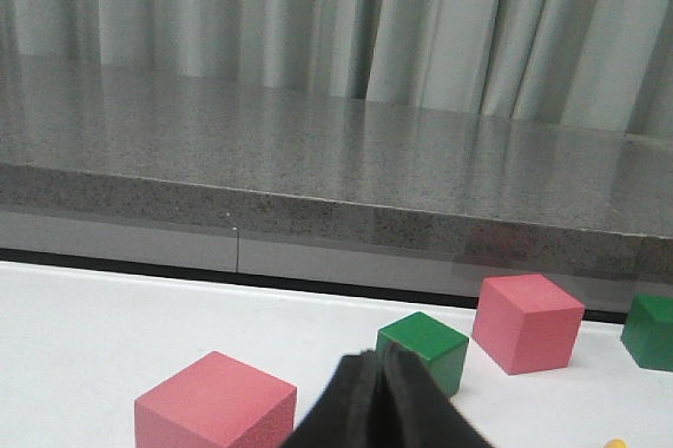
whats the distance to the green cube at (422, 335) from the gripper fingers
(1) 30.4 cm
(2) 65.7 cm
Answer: 1
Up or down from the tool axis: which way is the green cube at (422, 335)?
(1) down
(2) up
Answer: 1
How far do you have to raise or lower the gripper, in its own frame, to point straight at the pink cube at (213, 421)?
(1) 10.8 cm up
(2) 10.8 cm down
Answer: 2
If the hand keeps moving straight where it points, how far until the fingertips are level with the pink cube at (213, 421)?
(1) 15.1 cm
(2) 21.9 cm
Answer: 1
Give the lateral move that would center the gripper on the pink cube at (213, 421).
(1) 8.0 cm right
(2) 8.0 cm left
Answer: 2
